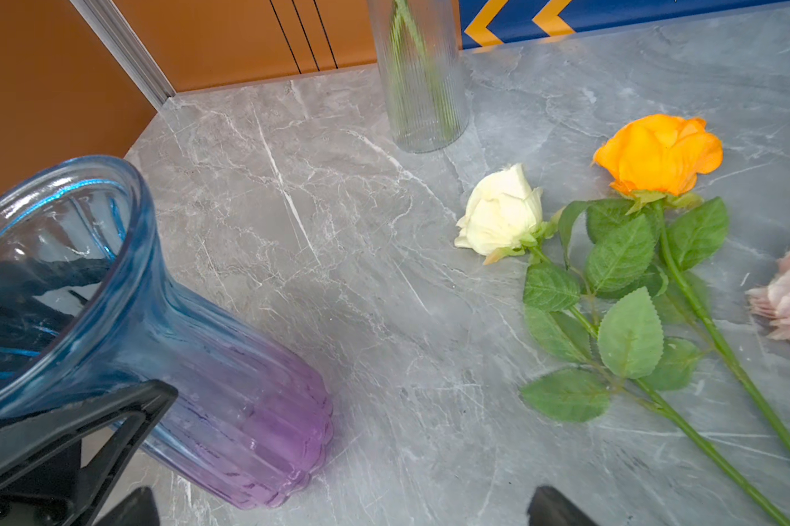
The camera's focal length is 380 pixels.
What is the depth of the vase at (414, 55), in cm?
35.7
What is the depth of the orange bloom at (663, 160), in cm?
26.6
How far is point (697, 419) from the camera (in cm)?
22.8
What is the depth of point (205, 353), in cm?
18.0
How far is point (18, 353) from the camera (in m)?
0.16
